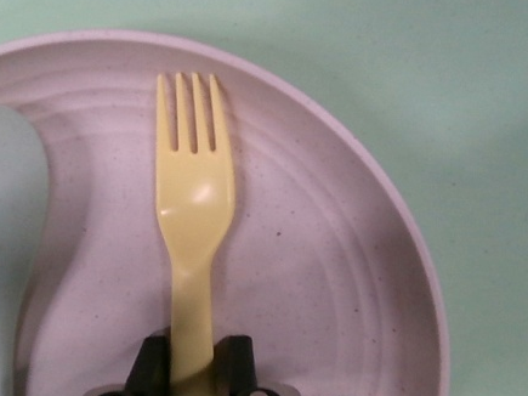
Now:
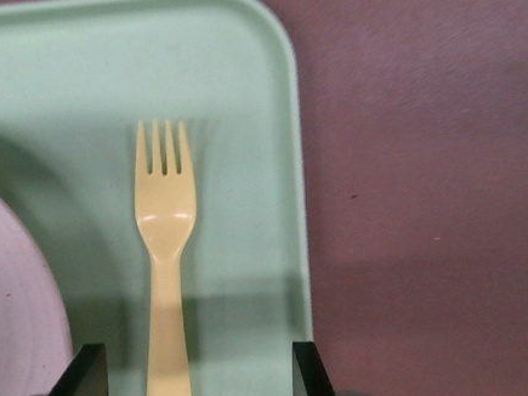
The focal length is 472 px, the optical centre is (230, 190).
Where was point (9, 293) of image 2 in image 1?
[280, 229]
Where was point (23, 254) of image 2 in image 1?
[288, 164]
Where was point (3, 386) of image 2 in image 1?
[309, 358]
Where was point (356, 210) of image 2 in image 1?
out of view
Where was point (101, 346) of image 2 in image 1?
on the gripper
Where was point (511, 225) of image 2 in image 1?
out of view
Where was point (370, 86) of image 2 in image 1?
out of view
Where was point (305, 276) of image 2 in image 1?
out of view
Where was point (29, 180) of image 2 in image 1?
hidden
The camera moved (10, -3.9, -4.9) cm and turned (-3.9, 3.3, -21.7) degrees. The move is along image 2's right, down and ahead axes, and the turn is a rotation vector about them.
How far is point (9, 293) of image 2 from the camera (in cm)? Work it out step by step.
In image 1: (280, 229)
Lens distortion: small
Corrected for the turn = (280, 229) rotated by (3.9, -3.3, 21.7) degrees = (241, 208)
Parallax in x = 241 - 9 = 232 px
Pixels from centre = 241 - 230 = 11 px
Depth = (focal length × move right - pixels from centre × move ahead) / parallax = (472 × 10 - 11 × (-4.9)) / 232 = (4720 - (-53.9)) / 232 = 4773.9 / 232 = 20.6 cm
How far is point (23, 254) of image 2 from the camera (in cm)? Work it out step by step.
In image 1: (288, 164)
Lens distortion: small
Corrected for the turn = (288, 164) rotated by (3.9, -3.3, 21.7) degrees = (273, 151)
Parallax in x = 273 - 23 = 250 px
Pixels from centre = 273 - 230 = 43 px
Depth = (focal length × move right - pixels from centre × move ahead) / parallax = (472 × 10 - 43 × (-4.9)) / 250 = (4720 - (-210.7)) / 250 = 4930.7 / 250 = 19.7 cm
